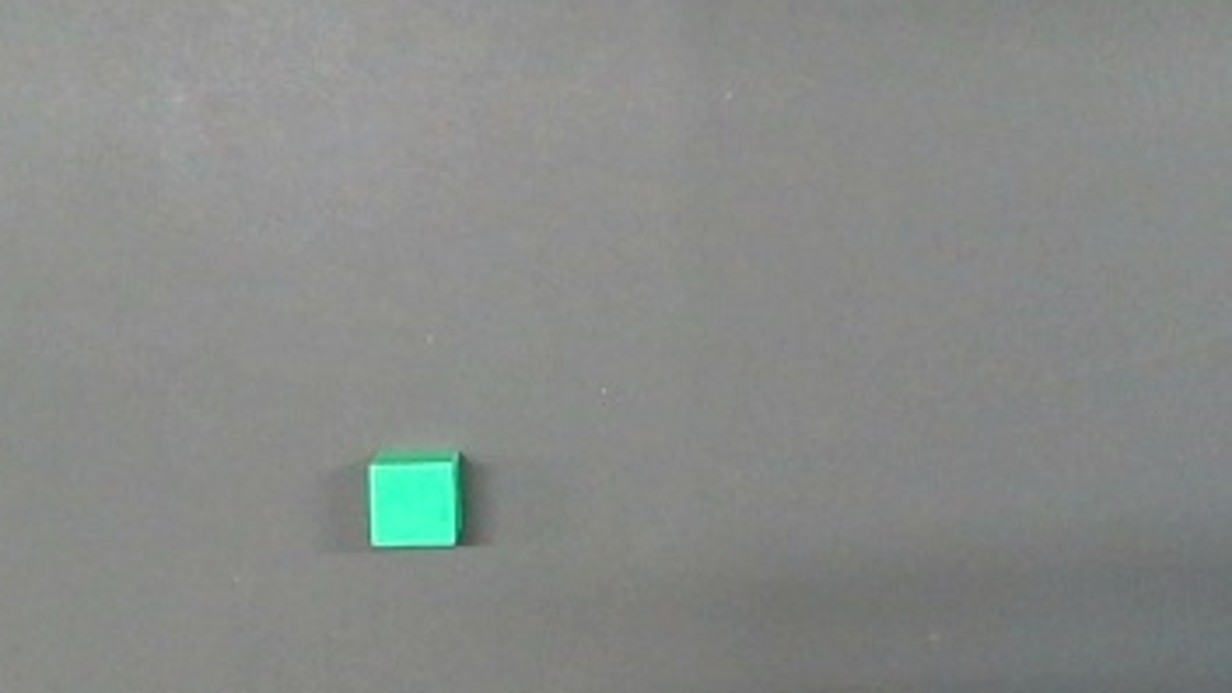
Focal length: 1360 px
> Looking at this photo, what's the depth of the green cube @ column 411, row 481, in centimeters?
56.9 cm
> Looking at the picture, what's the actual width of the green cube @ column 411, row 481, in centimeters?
3.7 cm
